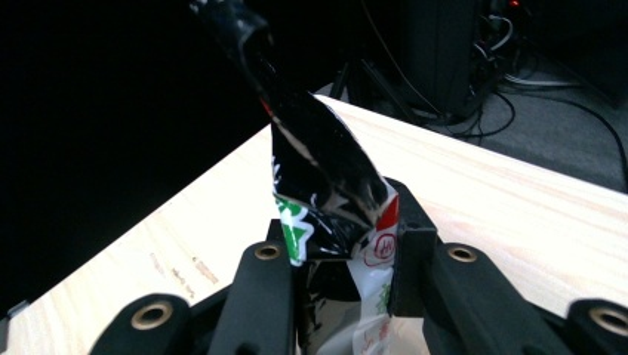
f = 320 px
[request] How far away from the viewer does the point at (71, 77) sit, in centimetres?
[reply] Approx. 46.9 cm
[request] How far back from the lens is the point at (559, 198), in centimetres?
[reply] Approx. 30.6 cm
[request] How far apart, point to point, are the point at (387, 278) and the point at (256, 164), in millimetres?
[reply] Approx. 389 mm
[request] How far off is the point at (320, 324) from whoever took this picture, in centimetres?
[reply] Approx. 7.2 cm
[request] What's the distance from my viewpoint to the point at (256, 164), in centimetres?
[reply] Approx. 44.9 cm
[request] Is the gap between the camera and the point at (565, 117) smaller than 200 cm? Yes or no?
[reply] Yes
